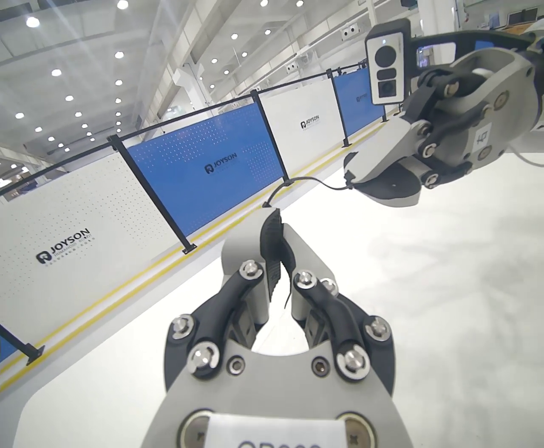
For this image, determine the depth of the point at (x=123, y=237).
The camera's distance to the point at (x=123, y=237) comes out to 170 centimeters.
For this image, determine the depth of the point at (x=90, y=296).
The camera's distance to the point at (x=90, y=296) comes out to 164 centimeters.
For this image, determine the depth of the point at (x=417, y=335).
The camera's distance to the point at (x=417, y=335) comes out to 19 centimeters.
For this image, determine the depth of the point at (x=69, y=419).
The camera's distance to the point at (x=69, y=419) comes out to 23 centimeters.
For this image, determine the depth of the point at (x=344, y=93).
The camera's distance to the point at (x=344, y=93) comes out to 305 centimeters.
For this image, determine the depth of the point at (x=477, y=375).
The camera's distance to the point at (x=477, y=375) comes out to 15 centimeters.
